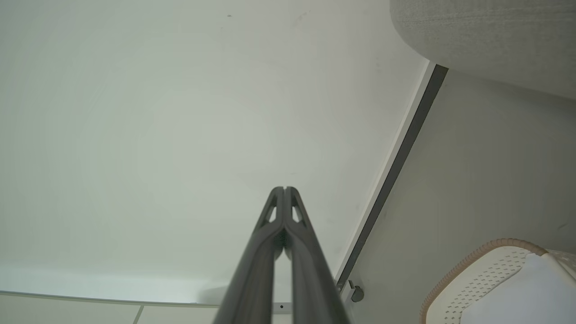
how far away is the seat seen at <486, 35> from the basket seen at <486, 274>
(in inches)
Answer:
~15.3 in
what is the distance from camera to the spot at pixel <253, 133> minus the distance to the basket seen at <486, 274>
(in inches)
Answer:
~11.3 in
How far is the seat seen at <486, 35> from me, looking through this camera, in inches?
Answer:
~7.3 in
depth of the spot at pixel <262, 65>
(in inches)
Answer:
~21.8 in
Guess how far the spot at pixel <479, 290> is from the lens. (in inches)
Answer:
~15.6 in
Which one is more distant from the lens: the spot at pixel <236, 126> or the spot at pixel <231, 19>?
Answer:
the spot at pixel <236, 126>
Give me the depth of the spot at pixel <353, 258>. (in inches)
Answer:
~39.3 in
From this vantage point, how far off is the spot at pixel <401, 245>, in inches?
Answer:
~28.7 in
